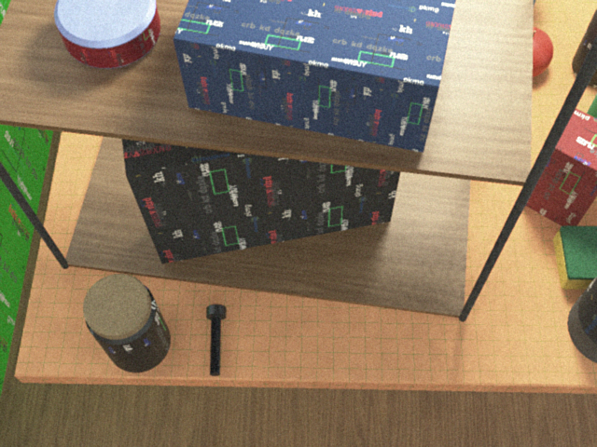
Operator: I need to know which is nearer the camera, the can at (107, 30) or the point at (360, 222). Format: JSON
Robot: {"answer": "can at (107, 30)"}
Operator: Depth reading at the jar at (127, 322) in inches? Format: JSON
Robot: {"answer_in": 29.7}
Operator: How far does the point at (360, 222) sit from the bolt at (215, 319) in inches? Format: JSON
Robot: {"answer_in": 8.0}
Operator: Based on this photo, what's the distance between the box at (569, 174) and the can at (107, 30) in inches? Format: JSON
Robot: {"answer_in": 20.0}
